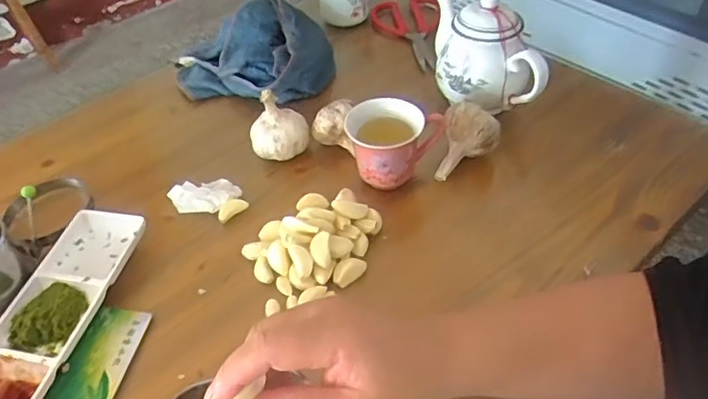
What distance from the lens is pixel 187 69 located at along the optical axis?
28.15 inches

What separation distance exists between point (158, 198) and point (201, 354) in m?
0.196

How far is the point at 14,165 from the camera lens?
2.054 ft

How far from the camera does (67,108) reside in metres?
2.047

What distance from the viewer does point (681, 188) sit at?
53.3 cm

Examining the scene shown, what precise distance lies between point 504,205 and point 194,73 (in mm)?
416

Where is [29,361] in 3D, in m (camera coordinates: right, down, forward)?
(-0.251, 0.125, 0.434)

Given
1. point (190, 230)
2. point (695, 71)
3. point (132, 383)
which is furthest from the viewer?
point (695, 71)

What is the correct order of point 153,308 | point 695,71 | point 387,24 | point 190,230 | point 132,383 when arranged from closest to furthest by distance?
point 132,383 → point 153,308 → point 190,230 → point 387,24 → point 695,71

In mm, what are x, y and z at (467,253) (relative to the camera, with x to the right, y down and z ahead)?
(101, 48, 500)

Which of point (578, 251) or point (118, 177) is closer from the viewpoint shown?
point (578, 251)

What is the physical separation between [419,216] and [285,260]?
137 mm

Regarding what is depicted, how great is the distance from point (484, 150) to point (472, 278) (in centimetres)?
13.9

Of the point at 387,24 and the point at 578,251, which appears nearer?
the point at 578,251

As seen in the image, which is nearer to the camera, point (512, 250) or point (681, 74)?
point (512, 250)

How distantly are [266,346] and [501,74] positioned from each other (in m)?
0.395

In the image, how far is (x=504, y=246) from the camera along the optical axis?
501mm

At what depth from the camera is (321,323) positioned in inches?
12.31

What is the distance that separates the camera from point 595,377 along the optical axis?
364 mm

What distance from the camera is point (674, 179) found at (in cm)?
54.1

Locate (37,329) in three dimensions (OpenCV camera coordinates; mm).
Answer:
(-257, 105, 456)

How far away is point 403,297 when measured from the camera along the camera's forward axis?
1.561 feet

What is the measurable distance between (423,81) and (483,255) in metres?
0.295
